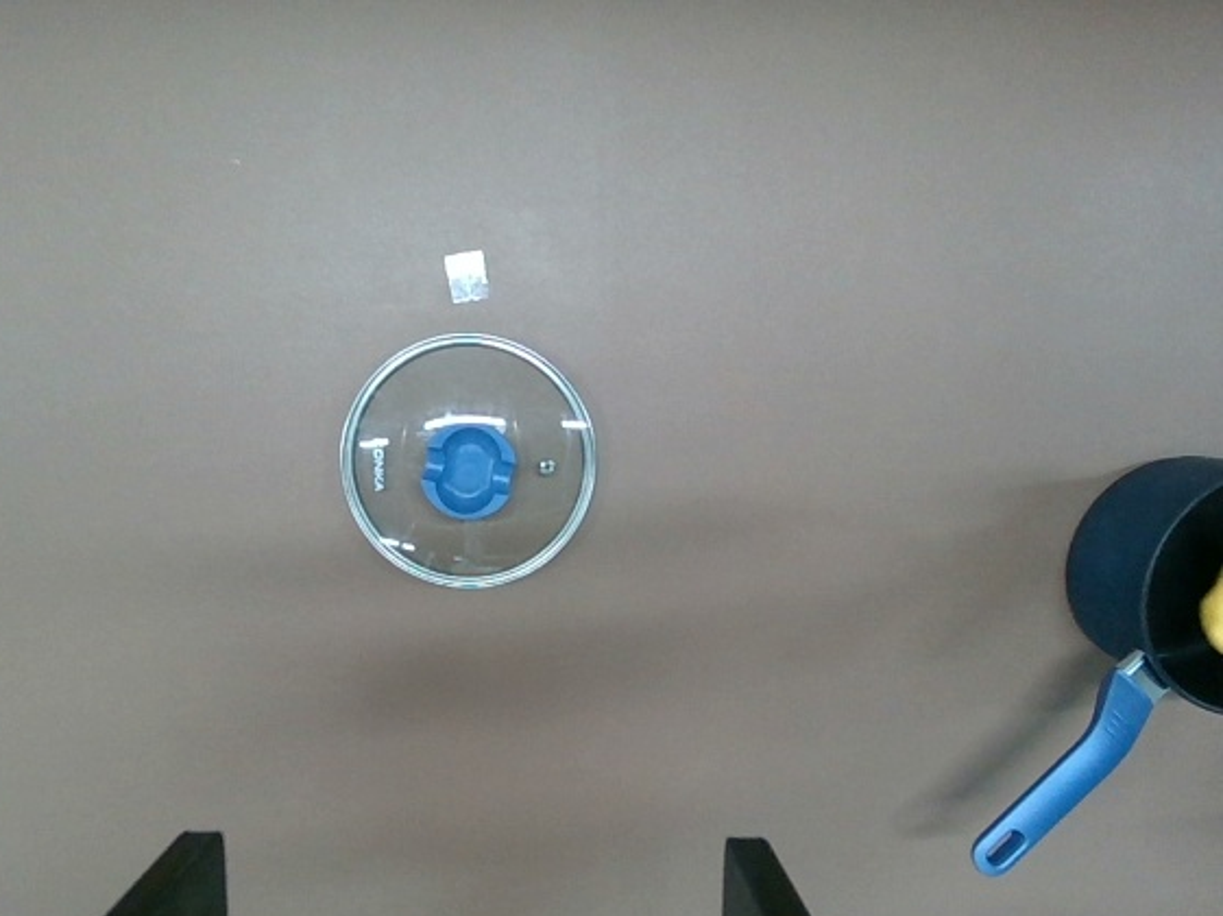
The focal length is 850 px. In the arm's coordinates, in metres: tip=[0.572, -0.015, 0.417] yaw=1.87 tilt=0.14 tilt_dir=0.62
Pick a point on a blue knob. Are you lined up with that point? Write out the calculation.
Blue knob: at (469, 467)
Spot straight below the gripper: (489, 502)
Error right in the picture ≈ -0.011 m
Error up in the picture ≈ 0.022 m
Picture right, in the arm's axes = (cos(yaw), sin(yaw)) = (cos(1.87), sin(1.87)) = (-0.295, 0.956)
Picture up, in the arm's axes = (-sin(yaw), cos(yaw)) = (-0.956, -0.295)
Move = error right × picture right + error up × picture up = -0.011 × (-0.295, 0.956) + 0.022 × (-0.956, -0.295) = (-0.018, -0.017) m
Target = tip + move = (0.572, -0.015) + (-0.018, -0.017) = (0.554, -0.032) m
Distance to move = √((-0.018)² + (-0.017)²) = 0.025 m
Lined up (within 0.02 m)? 0.025 ≥ 0.02, so no
